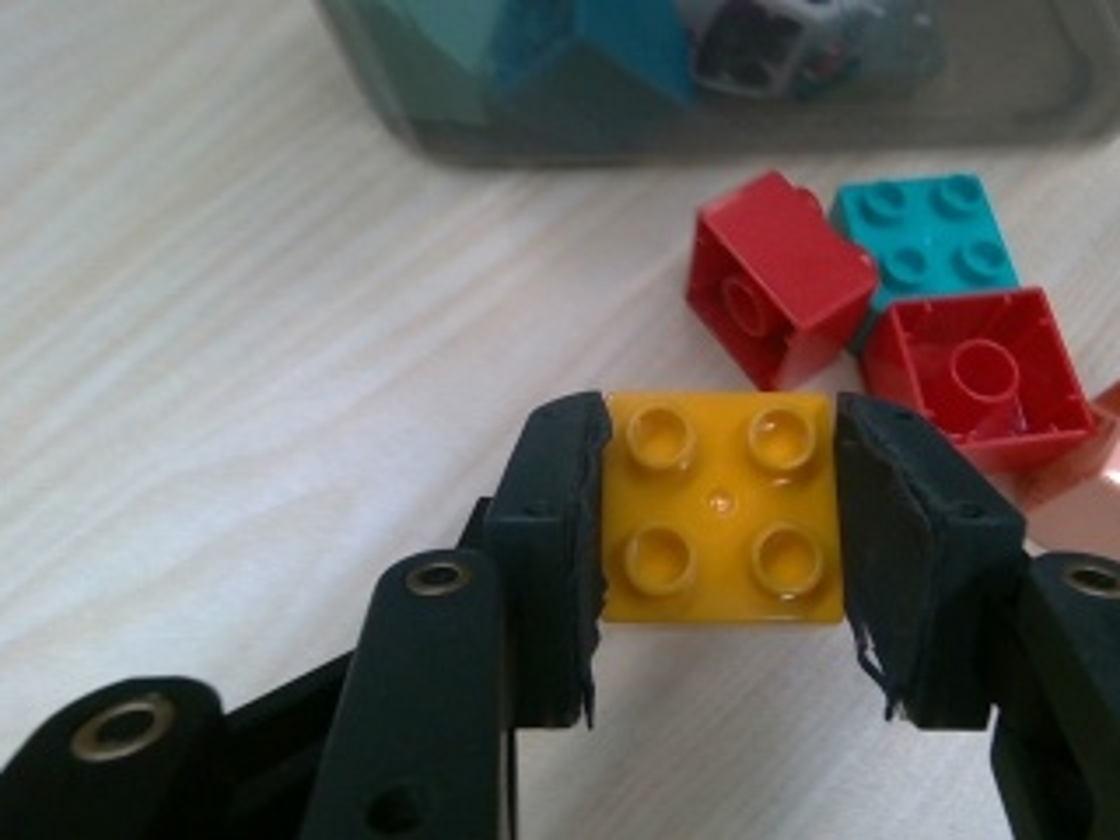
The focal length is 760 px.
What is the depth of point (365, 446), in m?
0.156
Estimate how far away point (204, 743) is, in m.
0.057
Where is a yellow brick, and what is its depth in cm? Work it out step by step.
Pixel: (719, 460)
Edge pixels: (722, 397), (722, 621)
Apparent size = 621 − 397 = 224 px
True size ≈ 3.2 cm
Depth = focal length × true size / apparent size = 760 × 3.2 / 224 = 10.9 cm
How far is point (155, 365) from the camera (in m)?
0.162
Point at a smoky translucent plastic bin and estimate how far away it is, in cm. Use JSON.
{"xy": [502, 78], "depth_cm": 15.7}
